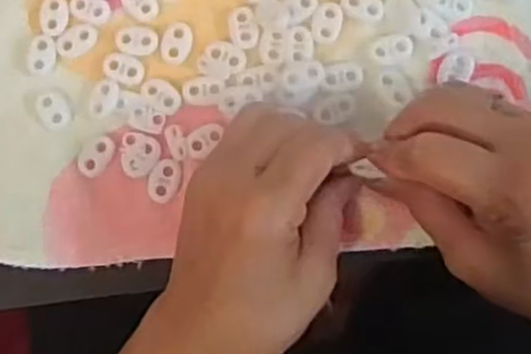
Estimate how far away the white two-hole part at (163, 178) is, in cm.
37.3
